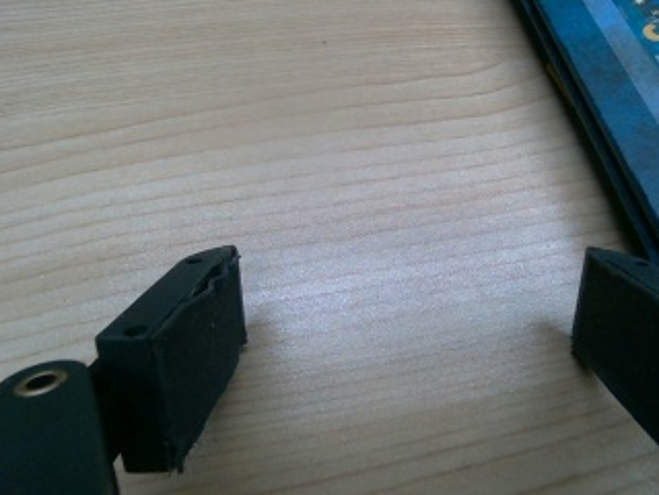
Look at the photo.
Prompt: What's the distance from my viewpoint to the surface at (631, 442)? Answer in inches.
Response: 3.4 inches

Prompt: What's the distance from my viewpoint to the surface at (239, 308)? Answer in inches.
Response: 3.5 inches

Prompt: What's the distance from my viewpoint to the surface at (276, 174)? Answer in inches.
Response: 5.0 inches

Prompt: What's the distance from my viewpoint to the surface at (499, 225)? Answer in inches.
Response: 4.5 inches

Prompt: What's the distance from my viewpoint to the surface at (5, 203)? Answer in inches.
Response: 5.1 inches

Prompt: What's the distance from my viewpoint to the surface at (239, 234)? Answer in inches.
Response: 4.7 inches

